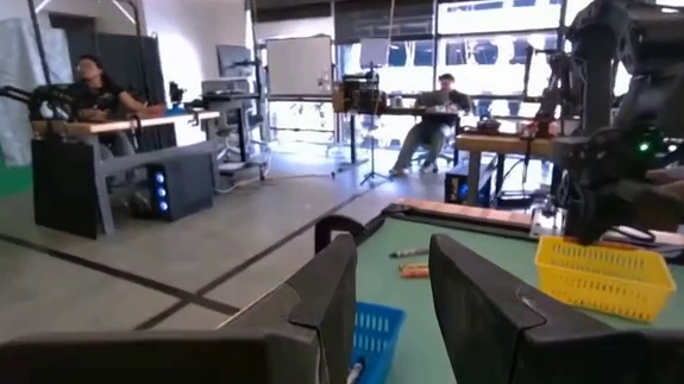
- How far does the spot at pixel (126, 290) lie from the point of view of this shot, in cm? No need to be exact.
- 213 cm.
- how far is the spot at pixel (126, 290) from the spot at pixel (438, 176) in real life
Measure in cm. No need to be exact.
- 319 cm.
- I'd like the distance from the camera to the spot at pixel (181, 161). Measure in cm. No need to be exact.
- 312 cm.
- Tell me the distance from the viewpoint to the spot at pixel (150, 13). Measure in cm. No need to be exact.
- 389 cm.
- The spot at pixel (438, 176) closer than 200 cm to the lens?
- Nope.
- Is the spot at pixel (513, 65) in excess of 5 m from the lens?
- Nope.
